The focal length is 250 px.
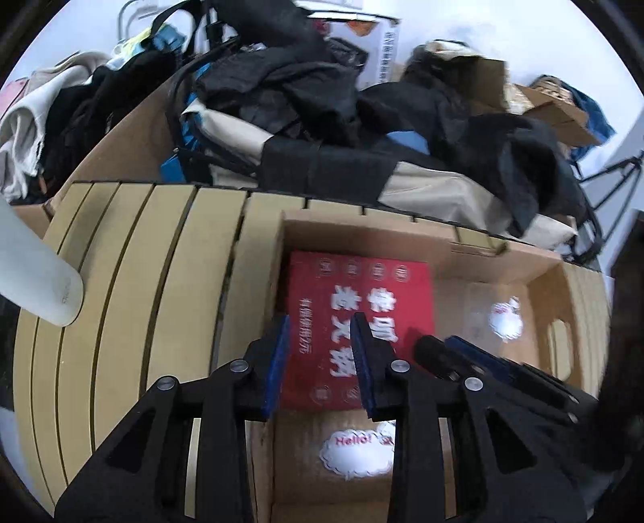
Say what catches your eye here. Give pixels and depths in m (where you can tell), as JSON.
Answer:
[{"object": "white bottle", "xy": [36, 274]}, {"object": "slatted beige tabletop", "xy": [141, 282], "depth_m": 0.175}, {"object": "red box", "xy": [354, 306]}, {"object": "open cardboard box", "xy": [403, 237], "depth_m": 0.163}]

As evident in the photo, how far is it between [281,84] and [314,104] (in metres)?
0.068

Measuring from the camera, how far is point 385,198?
1.015 feet

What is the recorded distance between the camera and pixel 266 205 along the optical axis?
23.1 cm

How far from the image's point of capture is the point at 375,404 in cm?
6.4

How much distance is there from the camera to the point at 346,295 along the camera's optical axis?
6.34 inches

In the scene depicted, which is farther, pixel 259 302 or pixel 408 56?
pixel 408 56

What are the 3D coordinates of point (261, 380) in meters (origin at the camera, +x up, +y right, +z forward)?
(-0.039, -0.018, 0.070)

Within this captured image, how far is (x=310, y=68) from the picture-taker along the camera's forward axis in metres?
0.256

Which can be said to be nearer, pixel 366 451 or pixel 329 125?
pixel 366 451

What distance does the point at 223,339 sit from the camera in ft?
0.555

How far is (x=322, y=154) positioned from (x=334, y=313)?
195 mm

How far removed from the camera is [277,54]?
261mm

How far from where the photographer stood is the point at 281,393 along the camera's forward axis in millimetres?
121

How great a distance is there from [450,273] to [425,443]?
0.192 meters

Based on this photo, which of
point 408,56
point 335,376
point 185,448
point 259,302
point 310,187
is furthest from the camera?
point 408,56

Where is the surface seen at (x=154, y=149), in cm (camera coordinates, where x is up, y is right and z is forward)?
(20.9, -32.2, 37.2)

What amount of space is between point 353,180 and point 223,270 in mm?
183
